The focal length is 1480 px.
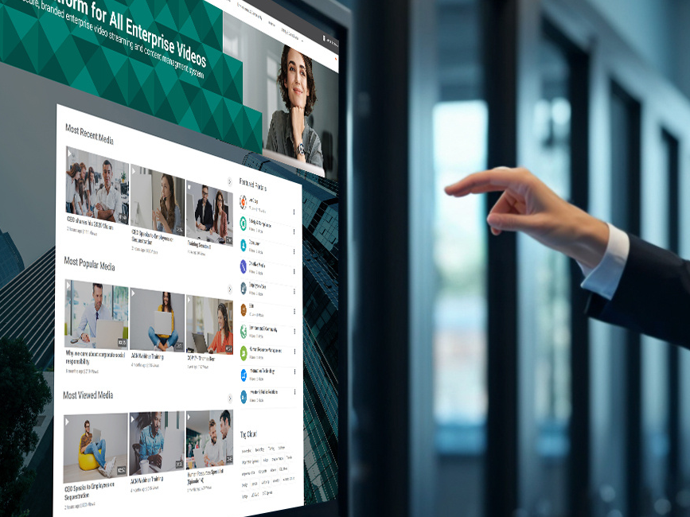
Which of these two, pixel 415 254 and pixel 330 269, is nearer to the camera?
pixel 330 269

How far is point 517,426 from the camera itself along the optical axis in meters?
2.85

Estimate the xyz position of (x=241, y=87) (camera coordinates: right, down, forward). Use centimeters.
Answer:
(-11, -18, 162)

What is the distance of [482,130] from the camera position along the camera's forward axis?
112 inches

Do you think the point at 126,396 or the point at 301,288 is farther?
the point at 301,288

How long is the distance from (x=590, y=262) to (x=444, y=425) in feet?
3.11

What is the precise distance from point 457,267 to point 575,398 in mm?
1059

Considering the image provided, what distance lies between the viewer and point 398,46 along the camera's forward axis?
236 centimetres

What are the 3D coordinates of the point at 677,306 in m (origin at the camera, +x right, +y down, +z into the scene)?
(0.44, 0.06, 1.93)

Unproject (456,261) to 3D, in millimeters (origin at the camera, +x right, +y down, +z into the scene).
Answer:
(216, 5, 2863)

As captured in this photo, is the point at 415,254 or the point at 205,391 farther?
the point at 415,254

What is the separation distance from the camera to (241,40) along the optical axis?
163 centimetres

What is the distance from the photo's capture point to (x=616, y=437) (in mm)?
4207

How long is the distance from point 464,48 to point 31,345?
1690mm

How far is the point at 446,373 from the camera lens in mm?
2807

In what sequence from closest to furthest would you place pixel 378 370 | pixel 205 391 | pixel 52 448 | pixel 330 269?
pixel 52 448 → pixel 205 391 → pixel 330 269 → pixel 378 370

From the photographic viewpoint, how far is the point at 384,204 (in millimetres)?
2349

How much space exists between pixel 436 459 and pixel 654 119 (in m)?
2.14

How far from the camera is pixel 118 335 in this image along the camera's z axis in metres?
1.37

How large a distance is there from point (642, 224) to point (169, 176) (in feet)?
10.1

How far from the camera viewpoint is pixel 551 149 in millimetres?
3454

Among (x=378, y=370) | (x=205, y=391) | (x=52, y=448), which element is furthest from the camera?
(x=378, y=370)

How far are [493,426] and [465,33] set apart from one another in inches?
30.0
